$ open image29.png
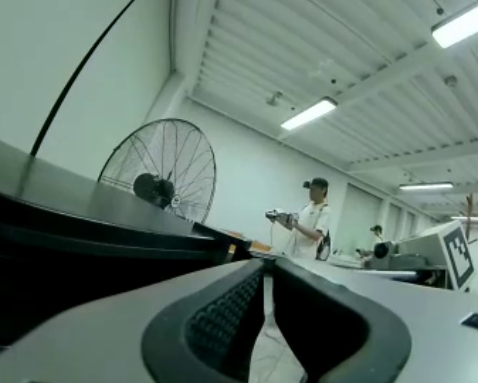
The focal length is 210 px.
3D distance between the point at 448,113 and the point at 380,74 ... 1.10 meters
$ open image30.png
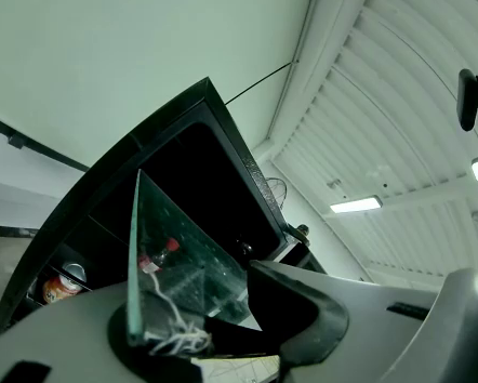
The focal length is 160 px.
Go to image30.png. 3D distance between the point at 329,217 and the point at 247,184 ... 3.81 meters
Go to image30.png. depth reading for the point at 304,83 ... 1.53 meters
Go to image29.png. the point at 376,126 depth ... 2.55 meters
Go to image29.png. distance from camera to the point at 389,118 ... 2.26 meters
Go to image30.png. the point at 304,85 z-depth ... 1.55 meters
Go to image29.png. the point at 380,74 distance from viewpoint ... 1.56 meters
